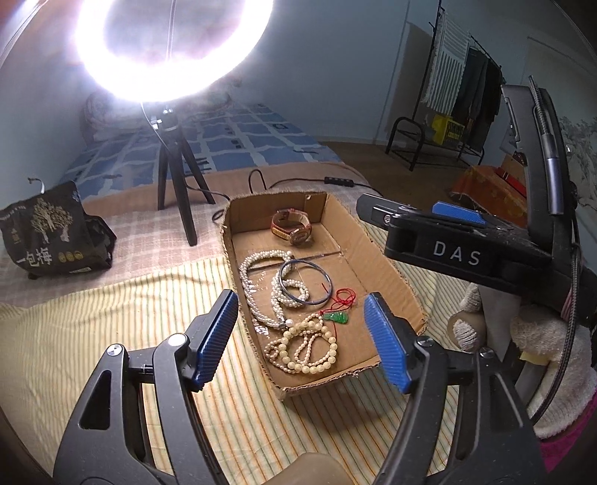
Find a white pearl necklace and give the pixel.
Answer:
(258, 294)

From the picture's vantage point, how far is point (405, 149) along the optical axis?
2013 millimetres

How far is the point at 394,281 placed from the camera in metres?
0.25

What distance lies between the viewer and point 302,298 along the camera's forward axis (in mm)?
270

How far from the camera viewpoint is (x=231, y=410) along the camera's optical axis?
0.17 meters

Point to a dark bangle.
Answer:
[303, 281]

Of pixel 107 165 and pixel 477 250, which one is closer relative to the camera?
pixel 477 250

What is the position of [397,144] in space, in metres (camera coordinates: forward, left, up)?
(2.043, -0.995, 0.917)

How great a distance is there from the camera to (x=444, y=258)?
0.266ft

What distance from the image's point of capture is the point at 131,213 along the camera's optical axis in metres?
0.35

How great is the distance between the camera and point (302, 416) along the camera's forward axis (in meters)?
0.17

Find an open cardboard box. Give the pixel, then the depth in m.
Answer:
(387,269), 0.264 m

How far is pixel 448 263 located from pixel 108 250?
0.41 meters

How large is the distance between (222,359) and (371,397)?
0.16 metres

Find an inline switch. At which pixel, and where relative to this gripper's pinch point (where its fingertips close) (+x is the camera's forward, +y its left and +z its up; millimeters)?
[337, 181], offset (395, -92, 162)

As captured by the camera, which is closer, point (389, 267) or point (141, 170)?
point (389, 267)

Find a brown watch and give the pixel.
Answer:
[293, 227]

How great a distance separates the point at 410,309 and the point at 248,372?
0.612ft

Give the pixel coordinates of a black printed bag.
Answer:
(52, 231)

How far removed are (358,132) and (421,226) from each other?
2.10 m

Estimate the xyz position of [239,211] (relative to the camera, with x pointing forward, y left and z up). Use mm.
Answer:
(333, 88, 35)

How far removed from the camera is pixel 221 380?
0.19 m
